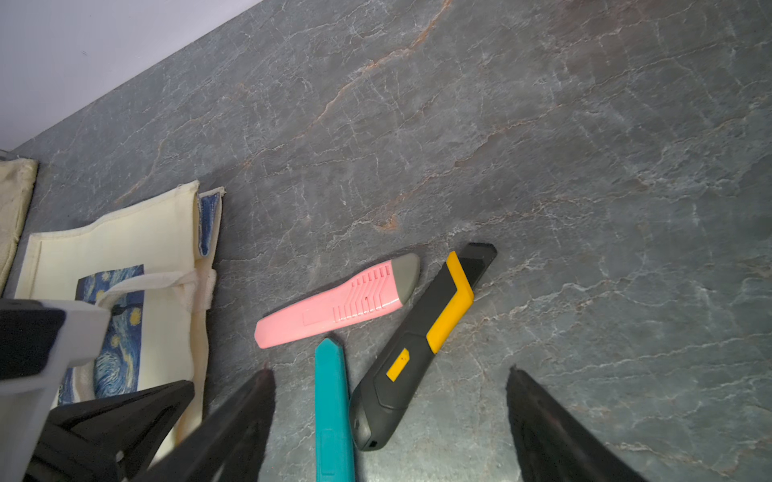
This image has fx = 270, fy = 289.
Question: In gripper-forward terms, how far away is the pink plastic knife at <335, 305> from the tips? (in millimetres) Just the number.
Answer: 102

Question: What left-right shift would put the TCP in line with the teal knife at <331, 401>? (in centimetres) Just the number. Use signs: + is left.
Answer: 4.2

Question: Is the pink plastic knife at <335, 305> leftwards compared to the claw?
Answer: Yes.

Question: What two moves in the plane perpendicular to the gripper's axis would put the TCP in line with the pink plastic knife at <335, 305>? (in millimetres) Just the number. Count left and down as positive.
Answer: [42, 52]

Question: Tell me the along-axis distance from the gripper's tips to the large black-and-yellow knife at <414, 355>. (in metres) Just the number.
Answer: 0.063

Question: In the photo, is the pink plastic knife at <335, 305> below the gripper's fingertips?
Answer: No.

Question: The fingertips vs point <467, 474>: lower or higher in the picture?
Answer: Higher.

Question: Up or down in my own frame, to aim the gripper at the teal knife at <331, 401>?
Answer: down

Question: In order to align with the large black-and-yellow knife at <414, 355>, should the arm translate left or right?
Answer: right

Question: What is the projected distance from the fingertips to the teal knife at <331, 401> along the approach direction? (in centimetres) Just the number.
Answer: 6.3

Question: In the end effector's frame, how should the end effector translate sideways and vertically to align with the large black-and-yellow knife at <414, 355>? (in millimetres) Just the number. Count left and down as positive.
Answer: [-16, 57]

